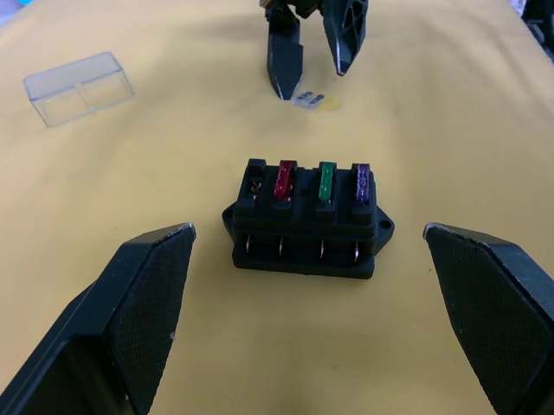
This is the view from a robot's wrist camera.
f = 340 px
The estimated depth of the black fuse box seen at (305, 223) from the camera is 13.6 centimeters.
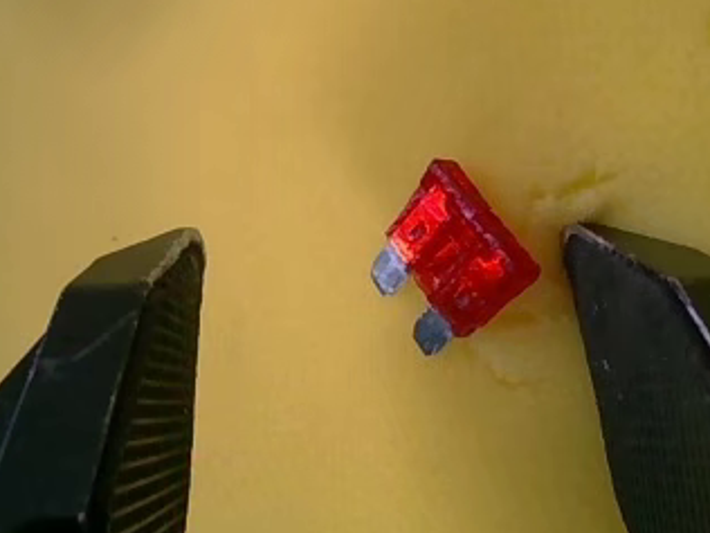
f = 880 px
The estimated depth of the red fuse seen at (459, 248) from the camera is 10.2 centimeters.
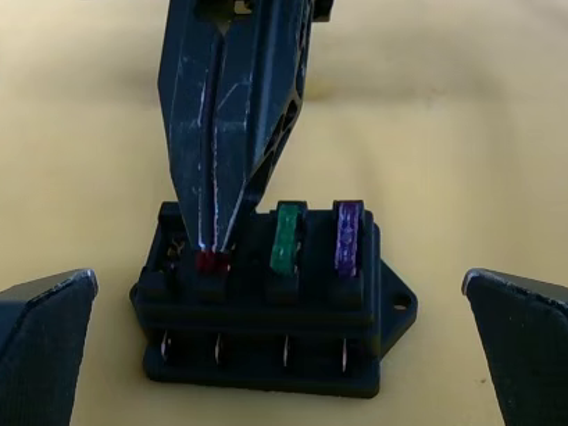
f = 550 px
The estimated depth of the spot at pixel (186, 361) from the camera is 14.1 centimeters.
